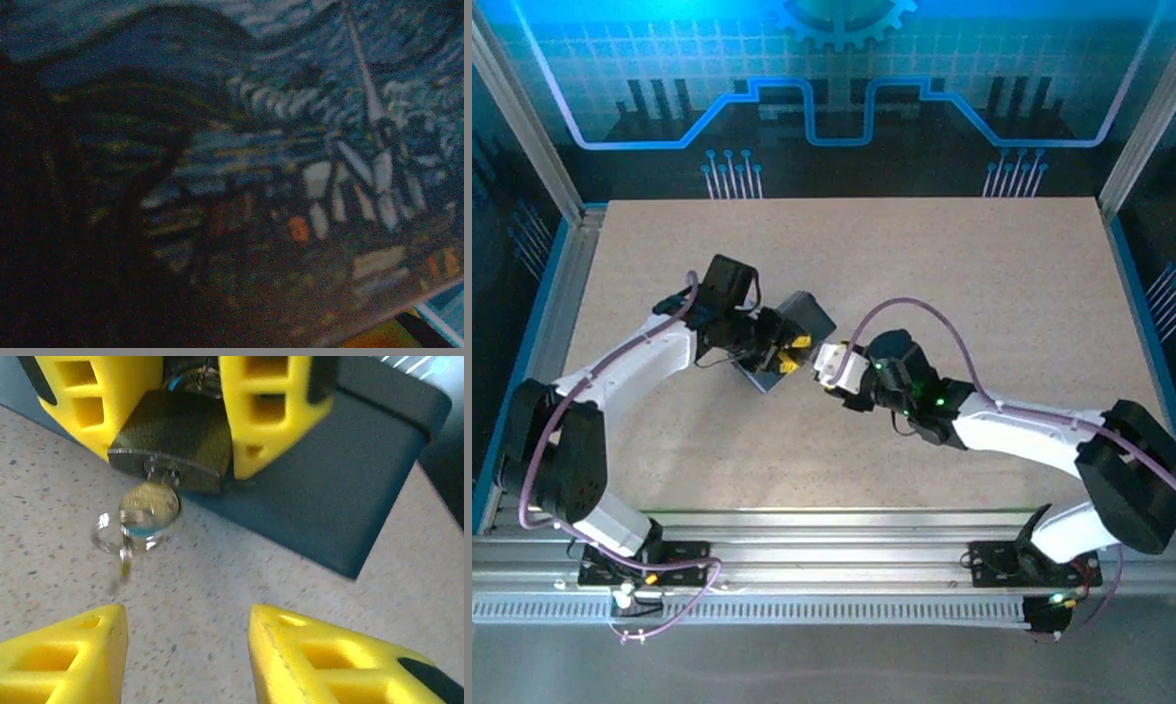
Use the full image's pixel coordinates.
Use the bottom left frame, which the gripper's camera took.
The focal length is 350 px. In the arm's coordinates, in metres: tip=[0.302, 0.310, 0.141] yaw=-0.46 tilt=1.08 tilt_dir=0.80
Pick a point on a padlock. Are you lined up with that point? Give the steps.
Padlock: at (172, 442)
Spot straight below the gripper: (70, 664)
Offset right in the picture ≈ -0.014 m, after correcting for the viewing angle (in raw pixels, the point is right of the landing spot)
Offset up in the picture ≈ 0.041 m
Picture right, in the arm's axes = (cos(yaw), sin(yaw)) = (cos(-0.46), sin(-0.46)) = (0.896, -0.444)
Picture up, in the arm's axes = (-sin(yaw), cos(yaw)) = (0.444, 0.896)
Move = offset right · picture right + offset up · picture up = -0.014 · (0.896, -0.444) + 0.041 · (0.444, 0.896) = (0.006, 0.043) m
Goal = tip + move = (0.302, 0.310) + (0.006, 0.043) = (0.308, 0.353) m
Distance to move = √(0.006² + 0.043²) = 0.043 m
Lined up (within 0.02 m)? 0.043 ≥ 0.02, so no
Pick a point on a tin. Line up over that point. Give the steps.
Tin: at (343, 496)
Spot straight below the gripper: (70, 664)
Offset right in the picture ≈ 0.054 m
Offset up in the picture ≈ 0.044 m
Picture right, in the arm's axes = (cos(yaw), sin(yaw)) = (cos(-0.46), sin(-0.46)) = (0.896, -0.444)
Picture up, in the arm's axes = (-sin(yaw), cos(yaw)) = (0.444, 0.896)
Move = offset right · picture right + offset up · picture up = 0.054 · (0.896, -0.444) + 0.044 · (0.444, 0.896) = (0.068, 0.015) m
Goal = tip + move = (0.302, 0.310) + (0.068, 0.015) = (0.370, 0.325) m
Distance to move = √(0.068² + 0.015²) = 0.070 m
Lined up already (within 0.02 m)? 0.070 ≥ 0.02, so no
